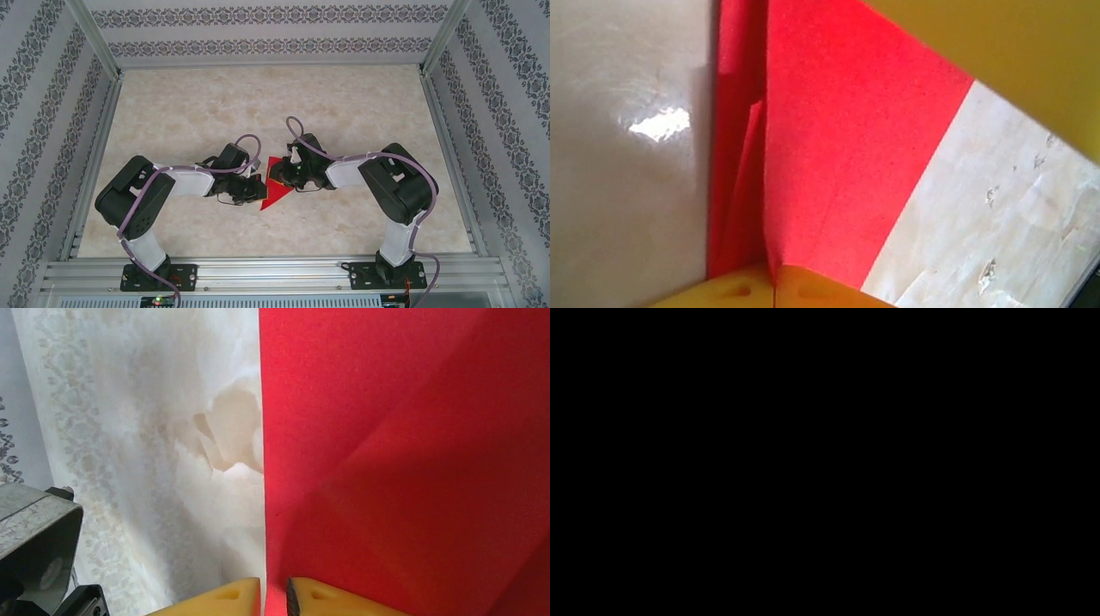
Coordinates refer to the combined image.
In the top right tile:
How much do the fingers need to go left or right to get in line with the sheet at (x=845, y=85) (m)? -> It's 0.013m right.
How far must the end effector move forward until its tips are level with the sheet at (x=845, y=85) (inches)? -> That'd be 0.6in.
